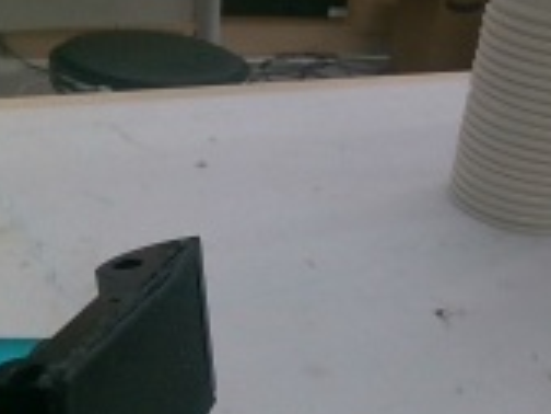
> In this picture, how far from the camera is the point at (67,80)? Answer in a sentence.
The depth is 117.2 centimetres.
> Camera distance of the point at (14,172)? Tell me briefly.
Approximately 34.3 centimetres.
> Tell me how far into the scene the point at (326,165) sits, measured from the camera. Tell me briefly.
Estimated at 38.1 centimetres.
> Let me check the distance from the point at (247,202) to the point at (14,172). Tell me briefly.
Close to 10.2 centimetres.
